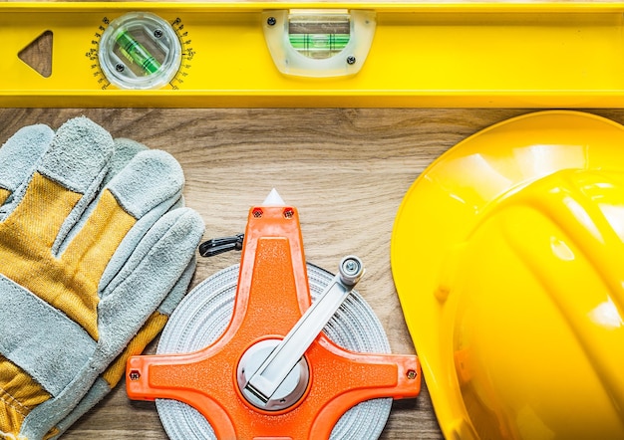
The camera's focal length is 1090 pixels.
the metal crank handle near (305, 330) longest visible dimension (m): 0.08
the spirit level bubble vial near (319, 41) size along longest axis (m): 0.06
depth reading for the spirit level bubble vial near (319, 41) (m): 0.59
